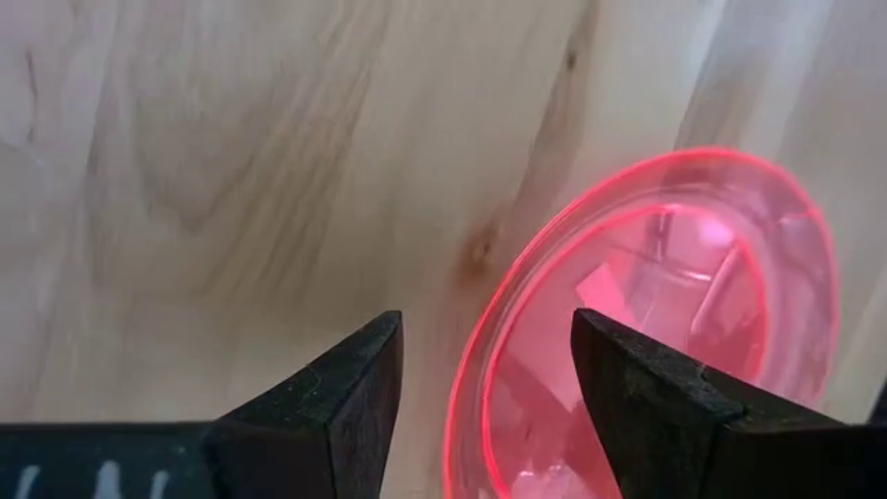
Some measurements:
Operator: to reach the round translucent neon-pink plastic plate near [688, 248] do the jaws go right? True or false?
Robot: true
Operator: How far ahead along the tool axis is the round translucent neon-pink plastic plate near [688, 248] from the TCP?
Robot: 43 millimetres
